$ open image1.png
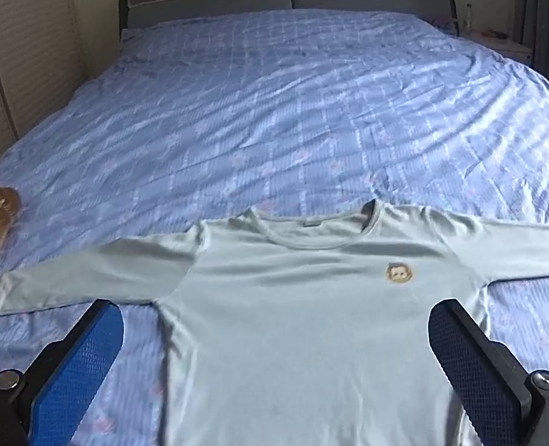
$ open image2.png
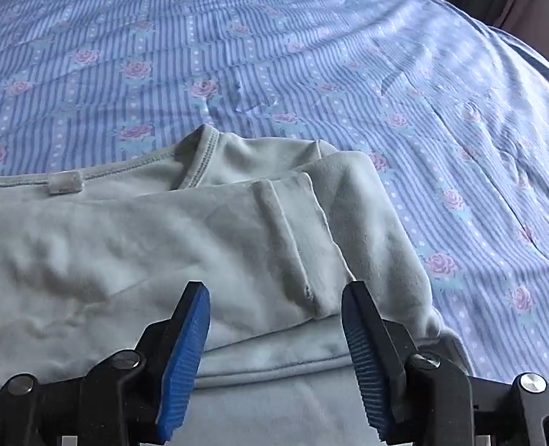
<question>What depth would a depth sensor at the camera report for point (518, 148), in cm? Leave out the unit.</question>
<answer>29.9</answer>
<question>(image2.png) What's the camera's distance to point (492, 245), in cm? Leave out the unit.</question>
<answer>21.5</answer>
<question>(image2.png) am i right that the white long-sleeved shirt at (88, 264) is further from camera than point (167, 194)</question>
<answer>no</answer>
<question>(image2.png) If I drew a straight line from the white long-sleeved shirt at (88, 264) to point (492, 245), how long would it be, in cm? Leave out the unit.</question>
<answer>23.7</answer>
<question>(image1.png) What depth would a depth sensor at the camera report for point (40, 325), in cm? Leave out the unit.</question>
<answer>37.0</answer>
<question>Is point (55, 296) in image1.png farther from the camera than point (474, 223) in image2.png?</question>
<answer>yes</answer>
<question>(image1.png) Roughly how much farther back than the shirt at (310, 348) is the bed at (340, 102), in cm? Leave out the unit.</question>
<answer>41.3</answer>
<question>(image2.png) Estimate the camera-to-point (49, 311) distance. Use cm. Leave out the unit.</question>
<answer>13.6</answer>
